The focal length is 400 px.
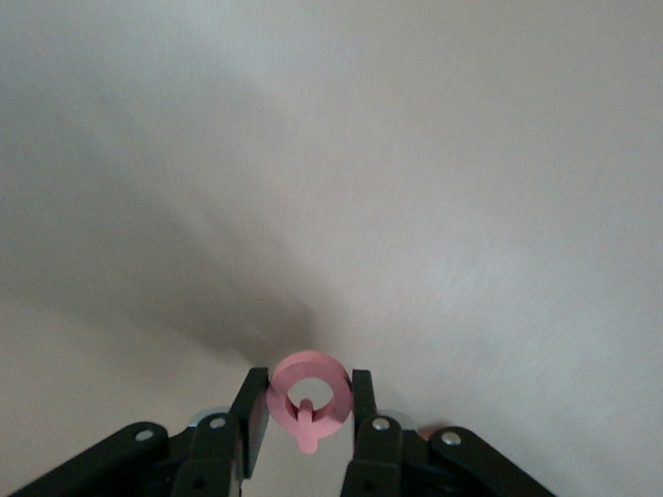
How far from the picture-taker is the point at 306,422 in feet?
0.503

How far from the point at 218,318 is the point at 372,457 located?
0.107 metres

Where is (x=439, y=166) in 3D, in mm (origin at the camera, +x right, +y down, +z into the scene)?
(47, -39, 179)

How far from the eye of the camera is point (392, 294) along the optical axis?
0.186 meters

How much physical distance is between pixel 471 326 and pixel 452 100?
0.104 meters

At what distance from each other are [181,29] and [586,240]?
203 millimetres

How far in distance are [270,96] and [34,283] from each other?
0.133 metres

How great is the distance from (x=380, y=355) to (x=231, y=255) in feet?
0.275

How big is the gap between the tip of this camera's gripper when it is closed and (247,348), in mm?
42

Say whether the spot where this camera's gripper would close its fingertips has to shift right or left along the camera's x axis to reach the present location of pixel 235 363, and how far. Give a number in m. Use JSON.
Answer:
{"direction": "left", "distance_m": 0.036}

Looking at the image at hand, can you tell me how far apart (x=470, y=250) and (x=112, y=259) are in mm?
162

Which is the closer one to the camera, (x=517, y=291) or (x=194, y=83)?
(x=194, y=83)

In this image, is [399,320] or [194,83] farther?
[399,320]

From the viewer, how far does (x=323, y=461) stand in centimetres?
19.7

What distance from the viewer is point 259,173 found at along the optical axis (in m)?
0.175

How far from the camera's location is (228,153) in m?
0.173

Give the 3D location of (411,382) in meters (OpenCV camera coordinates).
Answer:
(0.037, 0.063, 0.194)

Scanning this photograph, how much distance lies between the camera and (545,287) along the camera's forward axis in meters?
0.190

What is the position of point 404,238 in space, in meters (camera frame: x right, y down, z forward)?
(0.032, -0.006, 0.183)

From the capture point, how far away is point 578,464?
20.6 centimetres

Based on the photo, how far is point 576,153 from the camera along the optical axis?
0.182 metres

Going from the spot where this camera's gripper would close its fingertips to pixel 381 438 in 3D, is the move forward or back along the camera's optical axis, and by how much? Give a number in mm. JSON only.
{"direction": "back", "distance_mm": 53}

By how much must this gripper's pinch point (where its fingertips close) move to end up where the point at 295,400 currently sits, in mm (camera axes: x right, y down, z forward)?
(-8, 9, 28)

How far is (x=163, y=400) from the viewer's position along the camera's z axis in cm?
18.8

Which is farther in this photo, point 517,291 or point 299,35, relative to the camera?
point 517,291
